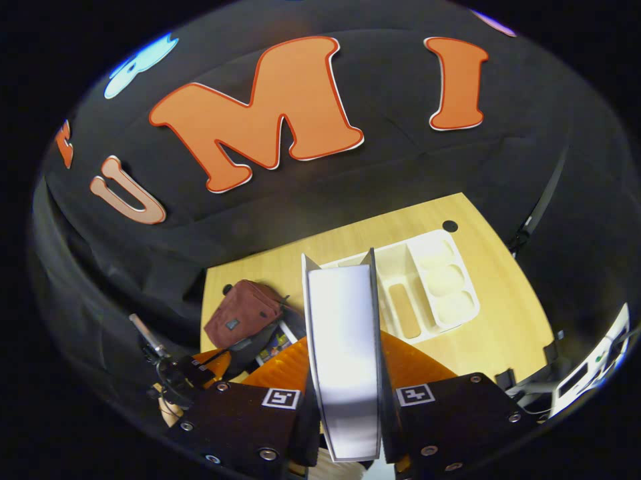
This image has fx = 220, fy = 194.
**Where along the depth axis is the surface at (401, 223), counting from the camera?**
Around 672 millimetres

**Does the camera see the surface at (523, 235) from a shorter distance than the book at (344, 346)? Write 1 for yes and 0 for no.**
0

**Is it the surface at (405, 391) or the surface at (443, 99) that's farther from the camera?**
The surface at (443, 99)

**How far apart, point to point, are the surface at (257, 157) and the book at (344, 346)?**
Around 413 millimetres

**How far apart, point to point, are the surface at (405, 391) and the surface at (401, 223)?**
Around 670 millimetres

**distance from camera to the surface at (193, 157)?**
Around 354 millimetres

